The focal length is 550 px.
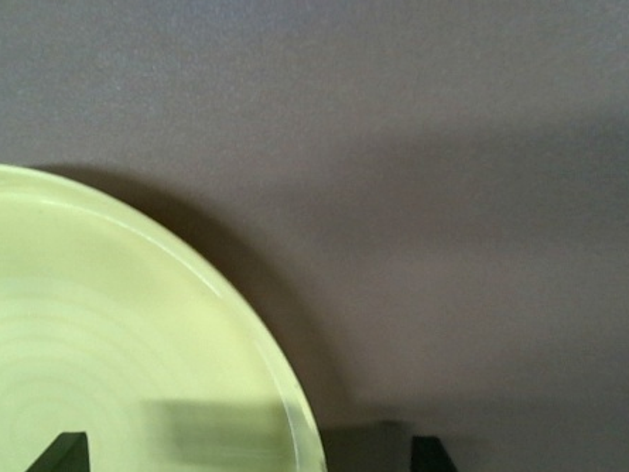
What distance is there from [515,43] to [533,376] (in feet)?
0.274

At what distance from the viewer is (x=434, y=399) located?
14.9 centimetres

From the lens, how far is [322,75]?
13.7 centimetres

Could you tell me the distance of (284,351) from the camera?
0.153 metres

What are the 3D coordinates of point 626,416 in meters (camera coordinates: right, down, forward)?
(0.081, 0.047, 0.143)

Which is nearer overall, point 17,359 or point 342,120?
point 342,120

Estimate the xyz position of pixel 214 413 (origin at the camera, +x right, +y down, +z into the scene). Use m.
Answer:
(-0.029, 0.051, 0.156)

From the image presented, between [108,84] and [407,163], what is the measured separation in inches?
3.21

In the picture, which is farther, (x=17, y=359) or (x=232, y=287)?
(x=17, y=359)

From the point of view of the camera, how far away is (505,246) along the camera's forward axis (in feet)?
0.455

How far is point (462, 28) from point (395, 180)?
3.8 cm

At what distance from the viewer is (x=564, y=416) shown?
145 mm

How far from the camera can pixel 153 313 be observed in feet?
0.498

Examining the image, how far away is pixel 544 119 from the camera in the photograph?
0.132 metres

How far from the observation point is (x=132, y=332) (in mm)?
154

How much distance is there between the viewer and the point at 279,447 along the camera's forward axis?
0.506 feet

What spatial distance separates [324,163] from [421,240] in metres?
0.032

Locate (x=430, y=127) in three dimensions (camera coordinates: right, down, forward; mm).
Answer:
(28, -26, 136)

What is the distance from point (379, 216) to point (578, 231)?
0.158 feet

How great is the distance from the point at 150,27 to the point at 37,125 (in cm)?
4.3

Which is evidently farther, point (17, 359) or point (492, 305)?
point (17, 359)
